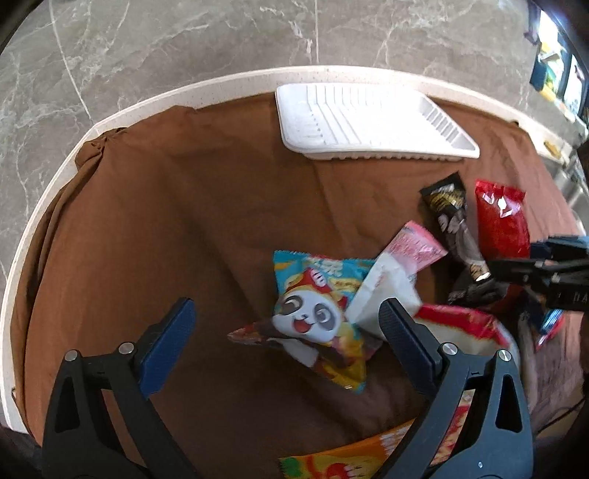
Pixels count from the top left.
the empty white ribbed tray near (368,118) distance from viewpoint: 13.6 inches
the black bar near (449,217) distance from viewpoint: 7.4 inches
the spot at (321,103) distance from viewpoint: 13.8 inches
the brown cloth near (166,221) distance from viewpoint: 8.7 inches
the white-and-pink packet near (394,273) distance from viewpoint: 6.2 inches
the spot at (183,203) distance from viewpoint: 9.3 inches
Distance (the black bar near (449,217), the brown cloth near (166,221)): 11.6 inches
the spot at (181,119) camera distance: 13.8 inches
